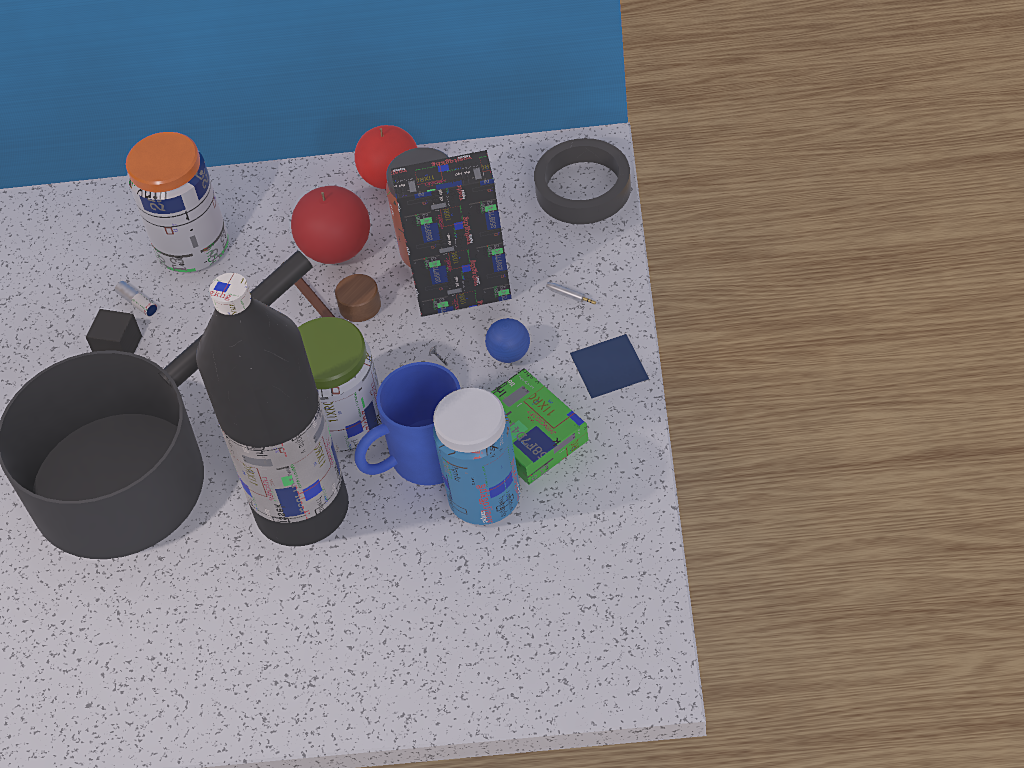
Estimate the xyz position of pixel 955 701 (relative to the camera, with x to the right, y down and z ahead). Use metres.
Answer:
(0.570, 0.408, 2.410)

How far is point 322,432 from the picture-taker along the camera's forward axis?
1613mm

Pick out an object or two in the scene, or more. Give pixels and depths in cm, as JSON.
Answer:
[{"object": "tile", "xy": [609, 366], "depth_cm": 178.3}]

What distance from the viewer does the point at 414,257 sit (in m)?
1.78

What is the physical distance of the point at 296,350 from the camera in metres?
1.53

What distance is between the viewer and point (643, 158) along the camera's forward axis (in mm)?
3046

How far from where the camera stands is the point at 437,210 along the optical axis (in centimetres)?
173.2

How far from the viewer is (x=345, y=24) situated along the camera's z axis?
2232 millimetres

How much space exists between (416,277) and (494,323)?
89mm

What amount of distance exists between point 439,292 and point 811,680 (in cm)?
91.2

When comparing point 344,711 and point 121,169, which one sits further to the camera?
point 121,169

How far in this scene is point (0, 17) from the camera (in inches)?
86.47

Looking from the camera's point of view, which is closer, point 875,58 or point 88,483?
point 88,483

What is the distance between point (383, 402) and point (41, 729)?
0.41 meters

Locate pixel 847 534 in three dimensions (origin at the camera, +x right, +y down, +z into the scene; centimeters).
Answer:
(46.1, 20.7, 257.7)

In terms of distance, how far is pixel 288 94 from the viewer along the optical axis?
7.598 ft

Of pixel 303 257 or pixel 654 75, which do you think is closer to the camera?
pixel 303 257

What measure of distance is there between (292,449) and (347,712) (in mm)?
228
